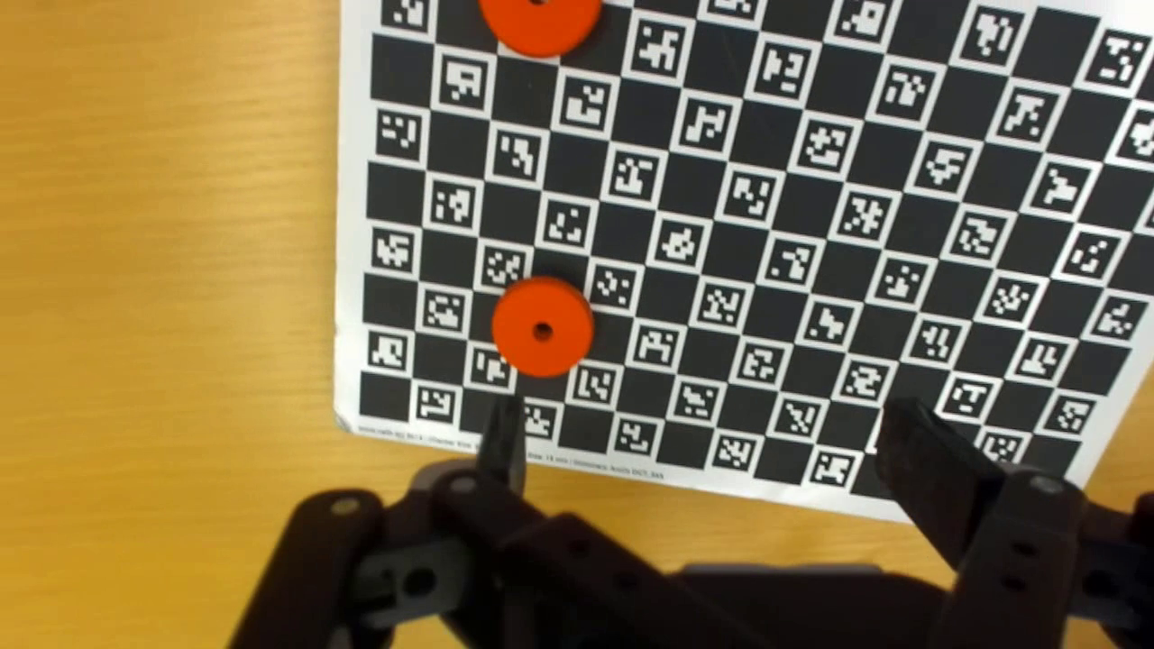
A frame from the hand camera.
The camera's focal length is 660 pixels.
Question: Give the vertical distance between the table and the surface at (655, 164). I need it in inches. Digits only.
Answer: 0.6

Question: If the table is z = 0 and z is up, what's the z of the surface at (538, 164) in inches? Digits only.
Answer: 0.6

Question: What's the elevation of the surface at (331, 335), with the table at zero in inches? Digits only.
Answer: 0.0

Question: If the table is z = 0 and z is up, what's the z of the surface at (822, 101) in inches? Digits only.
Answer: 0.7

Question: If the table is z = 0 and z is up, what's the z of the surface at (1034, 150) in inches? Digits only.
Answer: 0.6

